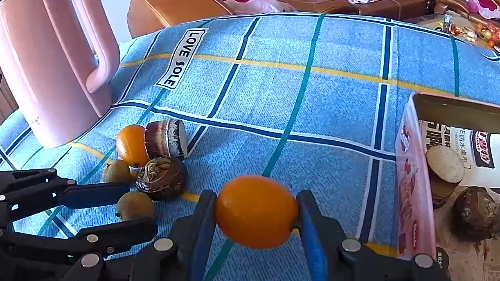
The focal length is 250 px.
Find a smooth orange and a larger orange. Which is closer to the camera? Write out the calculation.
Smooth orange: pixel (129, 144), depth ~ 19.3 cm
Larger orange: pixel (257, 212), depth ~ 10.4 cm
Compare the depths: 10.4 < 19.3
Closer to the camera: larger orange
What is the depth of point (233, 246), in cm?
14.3
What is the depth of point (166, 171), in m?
0.18
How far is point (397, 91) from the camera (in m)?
0.21
